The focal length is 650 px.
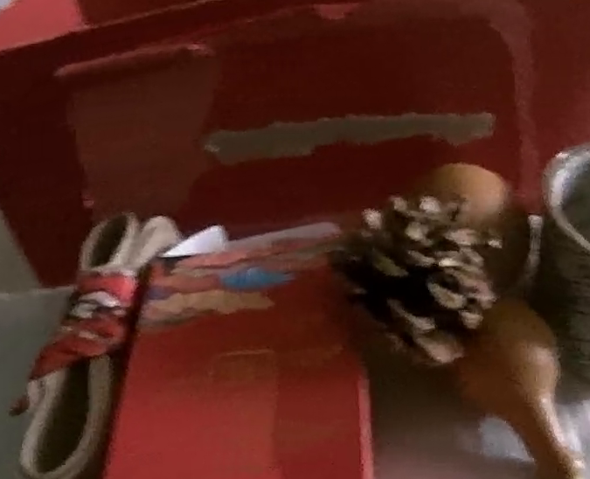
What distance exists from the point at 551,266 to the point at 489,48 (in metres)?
0.088

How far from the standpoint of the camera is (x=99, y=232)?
274 mm

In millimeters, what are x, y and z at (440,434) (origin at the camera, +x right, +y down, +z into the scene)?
(51, 67, 217)

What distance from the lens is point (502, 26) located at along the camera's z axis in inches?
9.17

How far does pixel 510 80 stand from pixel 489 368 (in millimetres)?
118

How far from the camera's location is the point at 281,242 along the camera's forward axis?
0.248 m

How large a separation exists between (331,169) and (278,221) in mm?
35

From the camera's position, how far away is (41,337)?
293mm

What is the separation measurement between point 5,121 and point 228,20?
0.103 meters

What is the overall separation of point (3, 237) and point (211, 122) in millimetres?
187

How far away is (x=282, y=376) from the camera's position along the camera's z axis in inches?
7.81

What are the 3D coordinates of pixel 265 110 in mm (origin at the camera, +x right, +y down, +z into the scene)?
(-12, -51, 255)

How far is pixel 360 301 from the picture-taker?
18.9 centimetres

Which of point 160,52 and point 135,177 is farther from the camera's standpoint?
point 135,177

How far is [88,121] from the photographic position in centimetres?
25.5

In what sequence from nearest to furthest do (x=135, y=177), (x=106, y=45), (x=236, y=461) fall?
1. (x=236, y=461)
2. (x=106, y=45)
3. (x=135, y=177)

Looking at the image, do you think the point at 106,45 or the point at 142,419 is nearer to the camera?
the point at 142,419

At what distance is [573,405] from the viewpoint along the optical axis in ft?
0.705

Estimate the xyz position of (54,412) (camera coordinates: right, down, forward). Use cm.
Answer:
(-8.5, 5.9, 21.3)

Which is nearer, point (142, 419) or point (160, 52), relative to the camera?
point (142, 419)

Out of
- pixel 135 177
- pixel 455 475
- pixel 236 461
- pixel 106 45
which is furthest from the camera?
pixel 135 177

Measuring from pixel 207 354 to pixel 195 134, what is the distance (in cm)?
9.5

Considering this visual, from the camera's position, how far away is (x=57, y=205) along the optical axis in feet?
0.927
